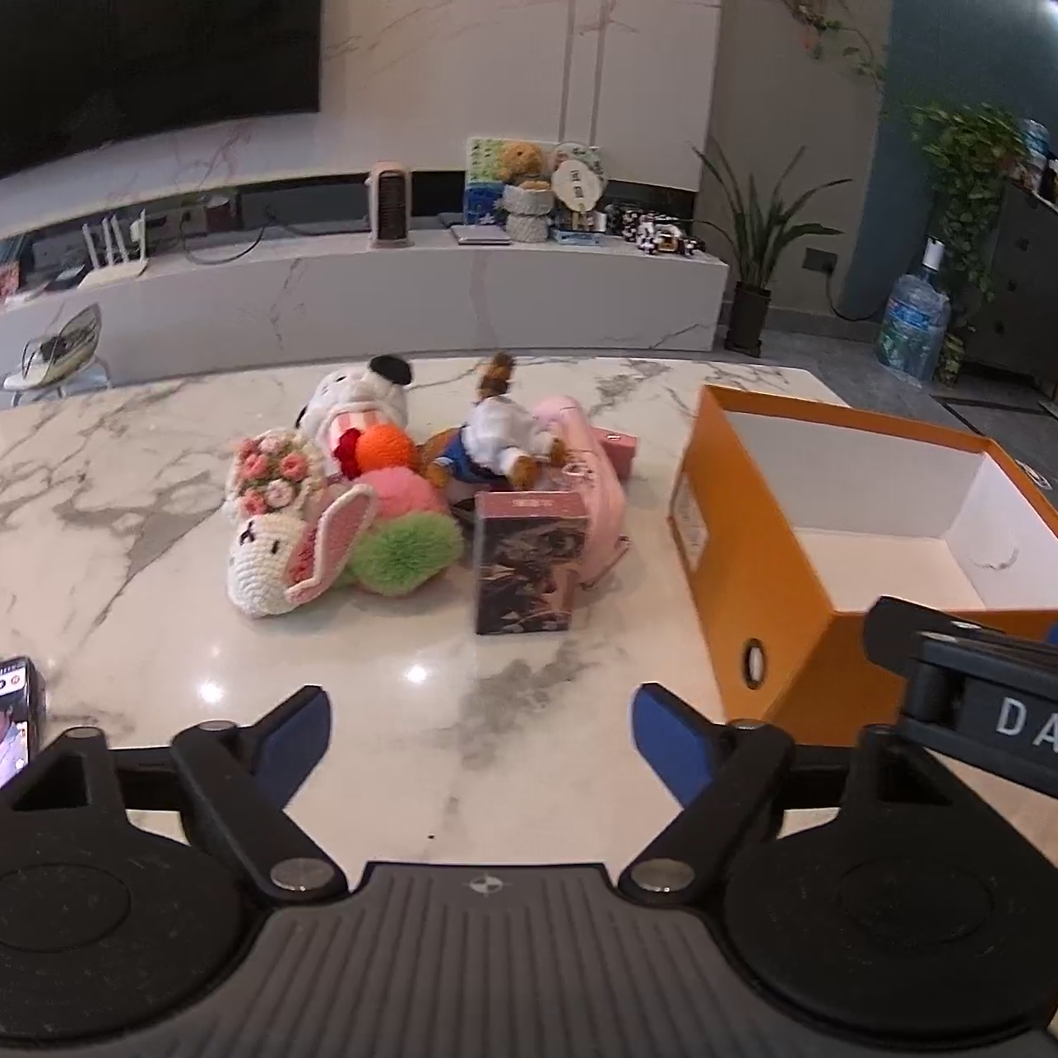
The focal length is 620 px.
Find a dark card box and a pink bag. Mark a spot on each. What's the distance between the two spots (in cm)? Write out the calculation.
Dark card box: at (529, 540), depth ≈ 32.7 cm
Pink bag: at (588, 473), depth ≈ 37.4 cm
Difference across the image ≈ 5.8 cm
Depth difference = 37.4 - 32.7 = 4.7 cm
Straight-line distance = √(difference across the image² + depth difference²) = √(5.8² + 4.7²) = 7.5 cm
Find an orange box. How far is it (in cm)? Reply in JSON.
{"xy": [808, 510], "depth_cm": 45.5}
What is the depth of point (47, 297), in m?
1.310
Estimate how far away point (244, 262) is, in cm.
140.3
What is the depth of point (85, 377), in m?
1.347
